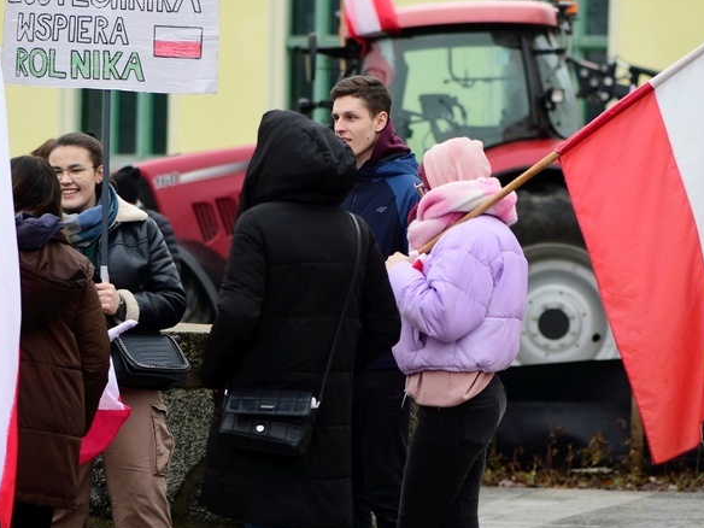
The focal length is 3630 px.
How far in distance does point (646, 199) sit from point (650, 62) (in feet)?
83.3

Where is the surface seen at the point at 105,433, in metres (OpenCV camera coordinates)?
(-0.78, 0.53, 11.44)

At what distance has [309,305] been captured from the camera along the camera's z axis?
10.2 metres

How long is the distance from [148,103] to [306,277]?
3169cm

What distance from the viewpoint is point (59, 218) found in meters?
10.4

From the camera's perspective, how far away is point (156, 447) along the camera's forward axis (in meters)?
12.0

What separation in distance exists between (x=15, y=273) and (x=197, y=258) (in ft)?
49.2

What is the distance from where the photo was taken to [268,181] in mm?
10428

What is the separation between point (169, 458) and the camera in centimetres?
1205

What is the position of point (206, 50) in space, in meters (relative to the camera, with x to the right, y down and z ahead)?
(-0.50, -0.74, 12.54)

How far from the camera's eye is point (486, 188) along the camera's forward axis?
36.0ft

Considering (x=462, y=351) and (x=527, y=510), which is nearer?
(x=462, y=351)

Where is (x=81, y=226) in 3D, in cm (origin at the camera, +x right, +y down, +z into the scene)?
(-89, -12, 1195)

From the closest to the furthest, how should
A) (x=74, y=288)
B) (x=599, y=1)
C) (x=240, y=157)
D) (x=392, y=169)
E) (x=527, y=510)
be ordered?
(x=74, y=288) < (x=392, y=169) < (x=527, y=510) < (x=240, y=157) < (x=599, y=1)

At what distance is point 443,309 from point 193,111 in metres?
30.5

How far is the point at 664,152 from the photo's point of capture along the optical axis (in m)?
11.4

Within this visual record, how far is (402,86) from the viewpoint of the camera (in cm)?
2405

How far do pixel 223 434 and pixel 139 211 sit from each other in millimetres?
2124

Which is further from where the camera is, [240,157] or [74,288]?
[240,157]

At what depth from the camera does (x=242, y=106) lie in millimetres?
40210

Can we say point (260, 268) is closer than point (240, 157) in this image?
Yes

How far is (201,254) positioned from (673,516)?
832cm

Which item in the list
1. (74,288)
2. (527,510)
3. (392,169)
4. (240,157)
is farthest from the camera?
(240,157)
